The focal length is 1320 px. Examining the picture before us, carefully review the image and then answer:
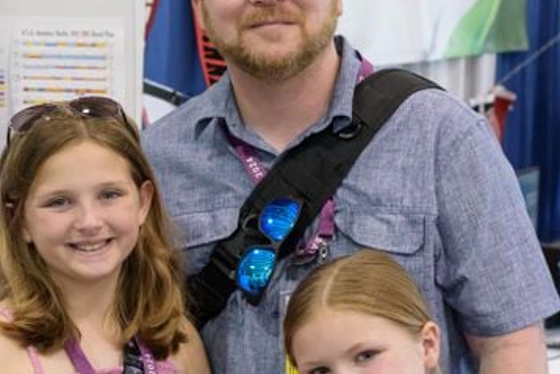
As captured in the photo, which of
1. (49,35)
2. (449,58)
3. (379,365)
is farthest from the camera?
(449,58)

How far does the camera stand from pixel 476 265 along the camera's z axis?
5.45 feet

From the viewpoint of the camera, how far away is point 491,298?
5.46ft

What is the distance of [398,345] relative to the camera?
1.50 meters

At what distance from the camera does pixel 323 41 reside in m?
1.69

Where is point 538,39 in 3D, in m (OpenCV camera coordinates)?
(1.04, -0.59, 5.37)

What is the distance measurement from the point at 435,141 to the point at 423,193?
7 centimetres

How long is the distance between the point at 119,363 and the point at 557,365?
84.0 inches

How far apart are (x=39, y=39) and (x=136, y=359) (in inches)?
37.3

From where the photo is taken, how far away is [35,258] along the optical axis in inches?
65.3

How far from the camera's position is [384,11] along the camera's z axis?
4.06 m

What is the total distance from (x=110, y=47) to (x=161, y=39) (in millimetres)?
766

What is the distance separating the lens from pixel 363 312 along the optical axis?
1490 millimetres

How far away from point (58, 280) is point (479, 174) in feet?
1.79

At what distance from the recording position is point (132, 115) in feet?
8.21

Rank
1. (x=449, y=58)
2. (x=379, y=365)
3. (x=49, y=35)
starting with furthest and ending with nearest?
(x=449, y=58), (x=49, y=35), (x=379, y=365)

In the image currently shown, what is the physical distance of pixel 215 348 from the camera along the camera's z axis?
68.6 inches

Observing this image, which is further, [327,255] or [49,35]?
[49,35]

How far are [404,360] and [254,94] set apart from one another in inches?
16.8

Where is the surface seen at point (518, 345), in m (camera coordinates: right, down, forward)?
(0.30, 0.20, 1.68)

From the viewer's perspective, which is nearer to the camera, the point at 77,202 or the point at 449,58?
the point at 77,202

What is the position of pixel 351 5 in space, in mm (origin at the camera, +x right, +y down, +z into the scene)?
(207, -529, 3876)
